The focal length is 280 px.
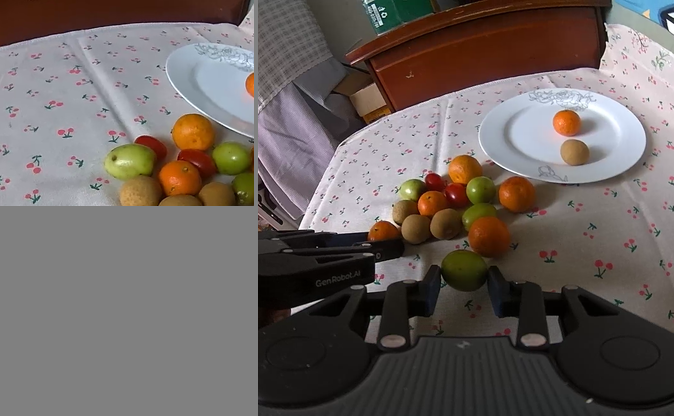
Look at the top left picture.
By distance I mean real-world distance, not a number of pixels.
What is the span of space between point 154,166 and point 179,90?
10.4cm

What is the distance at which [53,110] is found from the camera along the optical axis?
0.265 metres

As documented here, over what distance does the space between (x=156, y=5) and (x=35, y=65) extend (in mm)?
215

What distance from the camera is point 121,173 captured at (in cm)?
19.0

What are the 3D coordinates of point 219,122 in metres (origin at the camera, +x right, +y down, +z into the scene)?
(0.082, 0.015, 0.239)

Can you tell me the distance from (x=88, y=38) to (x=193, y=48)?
144 mm

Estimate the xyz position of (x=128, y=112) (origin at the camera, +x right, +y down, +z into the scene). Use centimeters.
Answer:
(0.2, 0.9, 26.5)

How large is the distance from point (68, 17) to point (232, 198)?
12.82 inches

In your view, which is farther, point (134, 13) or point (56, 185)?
point (134, 13)

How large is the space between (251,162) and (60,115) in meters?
0.172

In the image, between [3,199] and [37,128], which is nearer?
[3,199]

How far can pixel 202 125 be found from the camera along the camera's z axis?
0.709 ft

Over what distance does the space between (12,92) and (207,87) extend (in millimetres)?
213

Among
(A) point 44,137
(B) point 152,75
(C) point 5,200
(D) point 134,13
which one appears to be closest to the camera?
(C) point 5,200

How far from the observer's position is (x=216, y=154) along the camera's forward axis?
20.3 centimetres

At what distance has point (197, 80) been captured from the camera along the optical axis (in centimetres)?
31.4

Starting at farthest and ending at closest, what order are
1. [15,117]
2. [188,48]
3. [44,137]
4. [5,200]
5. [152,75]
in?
[188,48] > [152,75] > [15,117] > [44,137] > [5,200]

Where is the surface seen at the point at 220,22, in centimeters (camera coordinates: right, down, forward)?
(17.0, -15.9, 49.5)

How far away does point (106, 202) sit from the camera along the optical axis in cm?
18.3

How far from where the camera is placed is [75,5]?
38.1 cm

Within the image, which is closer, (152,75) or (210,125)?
(210,125)

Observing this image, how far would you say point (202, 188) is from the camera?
7.08 inches

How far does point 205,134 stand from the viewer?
0.214 meters
